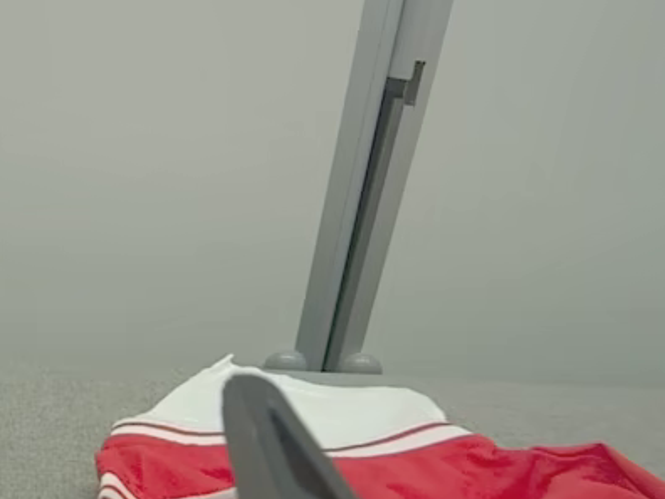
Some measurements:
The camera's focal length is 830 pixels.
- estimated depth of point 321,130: 710 millimetres.
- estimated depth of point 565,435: 445 millimetres.
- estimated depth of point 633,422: 481 millimetres.
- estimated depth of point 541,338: 838 millimetres.
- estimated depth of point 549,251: 807 millimetres.
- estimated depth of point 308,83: 693 millimetres.
